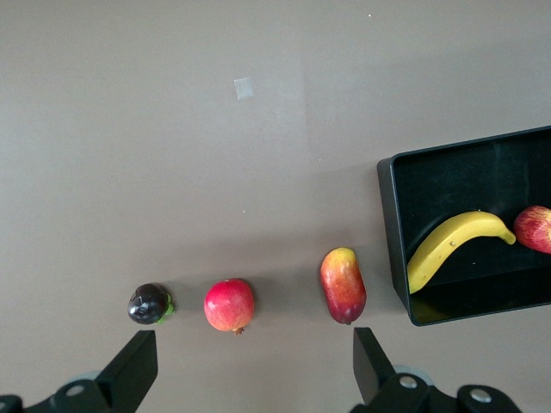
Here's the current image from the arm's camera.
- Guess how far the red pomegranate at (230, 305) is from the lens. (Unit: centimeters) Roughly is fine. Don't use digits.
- fifty centimetres
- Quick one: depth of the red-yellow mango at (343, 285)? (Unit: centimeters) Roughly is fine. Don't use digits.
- fifty-one centimetres
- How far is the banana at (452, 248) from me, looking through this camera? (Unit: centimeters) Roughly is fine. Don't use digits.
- fifty centimetres
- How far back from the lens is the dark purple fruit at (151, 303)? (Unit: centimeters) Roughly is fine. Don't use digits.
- fifty-two centimetres
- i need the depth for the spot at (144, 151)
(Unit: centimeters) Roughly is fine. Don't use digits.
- fifty-three centimetres
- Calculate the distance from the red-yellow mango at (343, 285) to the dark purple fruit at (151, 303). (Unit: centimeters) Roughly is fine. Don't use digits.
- thirty centimetres
